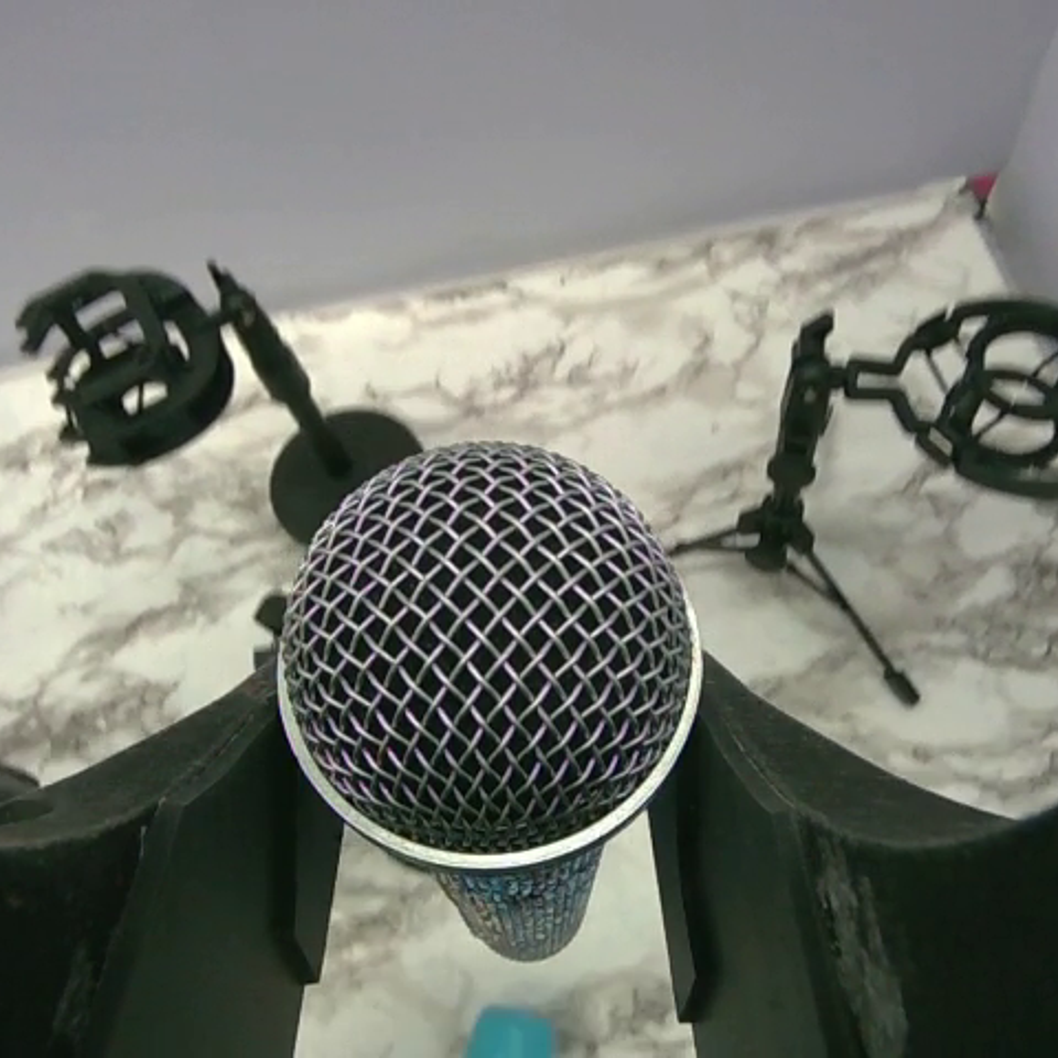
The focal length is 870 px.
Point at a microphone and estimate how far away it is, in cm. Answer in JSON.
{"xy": [492, 640], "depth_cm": 9.2}
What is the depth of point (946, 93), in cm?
59.1
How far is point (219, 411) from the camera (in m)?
0.43
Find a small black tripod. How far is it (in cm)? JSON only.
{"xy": [772, 530], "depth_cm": 46.9}
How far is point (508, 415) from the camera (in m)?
0.61
